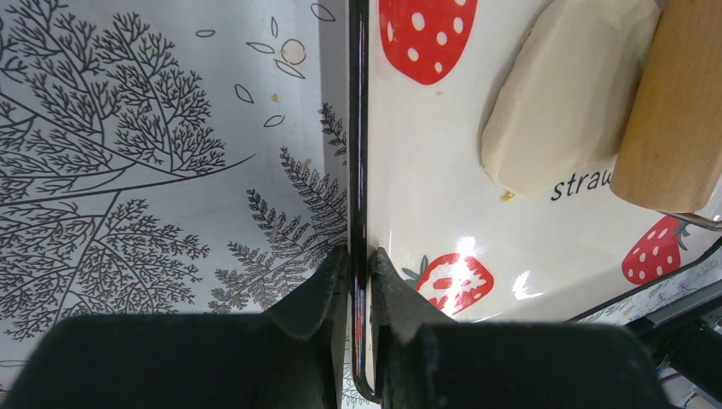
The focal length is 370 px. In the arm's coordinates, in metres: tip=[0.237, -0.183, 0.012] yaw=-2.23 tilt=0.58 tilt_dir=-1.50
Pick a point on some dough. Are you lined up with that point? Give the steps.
Dough: pixel (555, 127)
Spot straight below the gripper: (357, 254)
Gap right in the picture: about 0.097 m
Gap up in the picture: about 0.041 m
Picture right, in the arm's axes = (cos(yaw), sin(yaw)) = (cos(-2.23), sin(-2.23)) = (-0.612, -0.790)
Picture up, in the arm's axes = (-sin(yaw), cos(yaw)) = (0.790, -0.612)
Move = gap right * picture right + gap up * picture up = 0.097 * (-0.612, -0.790) + 0.041 * (0.790, -0.612) = (-0.027, -0.102) m
Goal = tip + move = (0.237, -0.183) + (-0.027, -0.102) = (0.210, -0.285) m
Length of the move = sqrt((-0.027)^2 + (-0.102)^2) = 0.106 m
Lined up (within 0.02 m)? 0.106 >= 0.02, so no
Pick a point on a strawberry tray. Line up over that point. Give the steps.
Strawberry tray: pixel (537, 257)
Spot straight below the gripper: (357, 254)
Gap right in the picture: about 0.120 m
Gap up in the picture: about -0.042 m
Picture right, in the arm's axes = (cos(yaw), sin(yaw)) = (cos(-2.23), sin(-2.23)) = (-0.612, -0.790)
Picture up, in the arm's axes = (-sin(yaw), cos(yaw)) = (0.790, -0.612)
Move = gap right * picture right + gap up * picture up = 0.120 * (-0.612, -0.790) + (-0.042) * (0.790, -0.612) = (-0.107, -0.069) m
Goal = tip + move = (0.237, -0.183) + (-0.107, -0.069) = (0.130, -0.252) m
Length of the move = sqrt((-0.107)^2 + (-0.069)^2) = 0.127 m
Already lined up (within 0.02 m)? 0.127 >= 0.02, so no
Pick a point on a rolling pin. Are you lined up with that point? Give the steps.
Rolling pin: pixel (667, 170)
Spot straight below the gripper: (357, 254)
Gap right in the picture: about 0.143 m
Gap up in the picture: about 0.023 m
Picture right, in the arm's axes = (cos(yaw), sin(yaw)) = (cos(-2.23), sin(-2.23)) = (-0.612, -0.790)
Picture up, in the arm's axes = (-sin(yaw), cos(yaw)) = (0.790, -0.612)
Move = gap right * picture right + gap up * picture up = 0.143 * (-0.612, -0.790) + 0.023 * (0.790, -0.612) = (-0.069, -0.127) m
Goal = tip + move = (0.237, -0.183) + (-0.069, -0.127) = (0.168, -0.310) m
Length of the move = sqrt((-0.069)^2 + (-0.127)^2) = 0.145 m
Lined up (within 0.02 m)? 0.145 >= 0.02, so no
